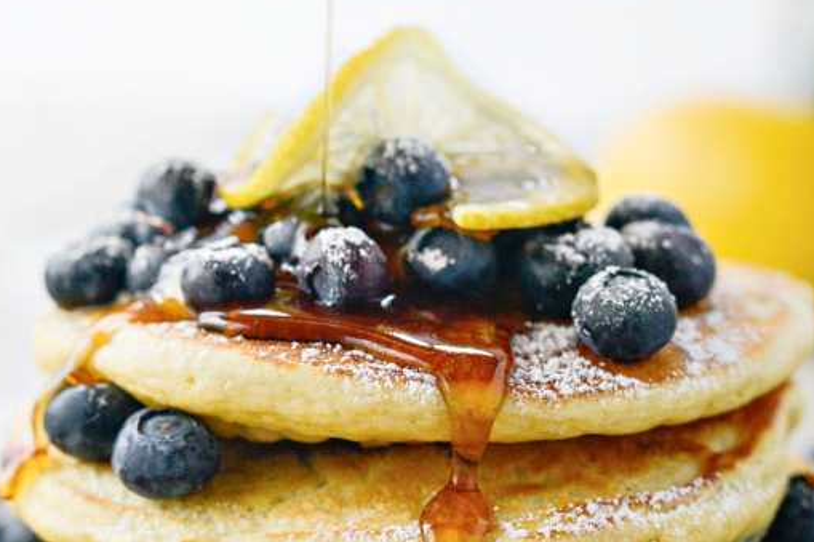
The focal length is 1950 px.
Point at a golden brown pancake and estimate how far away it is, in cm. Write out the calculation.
Pixel: (392, 488)
Edge pixels: (42, 534), (781, 488)
Size in the image = sqrt((781 - 42)**2 + (534 - 488)**2) = 740 px
Physical size ~ 9.0 cm
Distance from the camera = focal length * physical size / size in the image = 1950 * 9.0 / 740 = 23.7 cm
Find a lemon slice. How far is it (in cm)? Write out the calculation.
Pixel: (434, 114)
Edge pixels: (263, 120), (590, 170)
Size in the image = sqrt((590 - 263)**2 + (170 - 120)**2) = 331 px
Physical size ~ 4.5 cm
Distance from the camera = focal length * physical size / size in the image = 1950 * 4.5 / 331 = 26.5 cm
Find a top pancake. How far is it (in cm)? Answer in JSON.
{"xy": [411, 398], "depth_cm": 23.0}
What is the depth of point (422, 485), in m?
0.238
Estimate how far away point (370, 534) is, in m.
0.230
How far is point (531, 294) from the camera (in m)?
0.249
